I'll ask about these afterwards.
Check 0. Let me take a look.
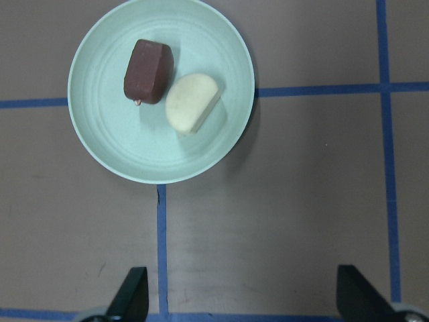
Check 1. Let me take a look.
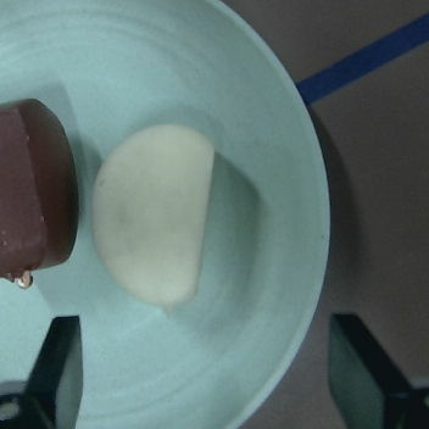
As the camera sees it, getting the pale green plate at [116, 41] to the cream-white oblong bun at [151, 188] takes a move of 15 mm right, 57 mm down and 39 mm back.
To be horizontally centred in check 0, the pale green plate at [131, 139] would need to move right.
